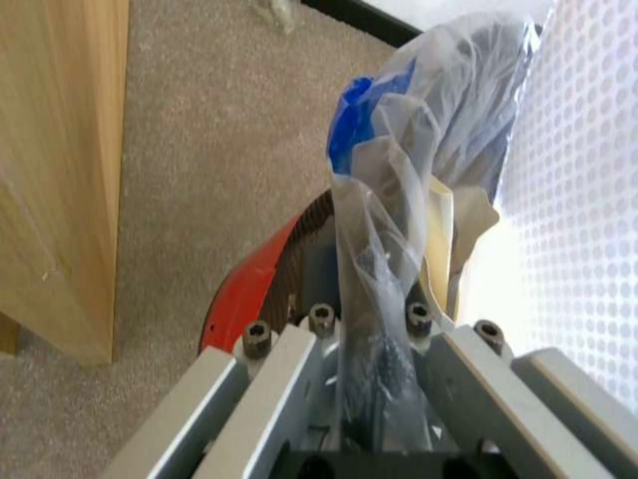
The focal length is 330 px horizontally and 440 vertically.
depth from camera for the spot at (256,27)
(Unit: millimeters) around 565 mm
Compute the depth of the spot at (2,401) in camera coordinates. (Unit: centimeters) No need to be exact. around 31 cm
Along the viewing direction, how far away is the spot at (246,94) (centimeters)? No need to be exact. around 52 cm
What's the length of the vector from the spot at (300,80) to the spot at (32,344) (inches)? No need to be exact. around 19 in
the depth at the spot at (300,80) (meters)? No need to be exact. around 0.59 m
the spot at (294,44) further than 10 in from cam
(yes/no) yes
